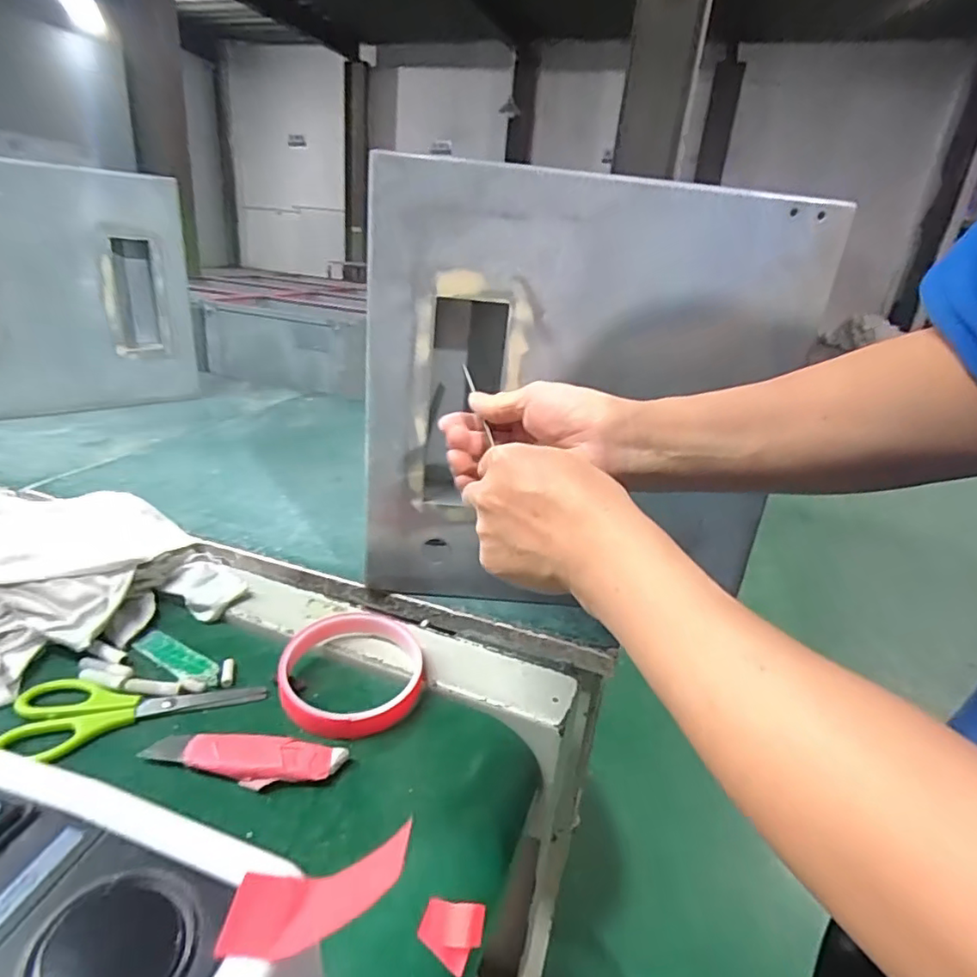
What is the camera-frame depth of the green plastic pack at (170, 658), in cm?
37.7
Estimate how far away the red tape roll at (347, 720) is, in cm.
36.5
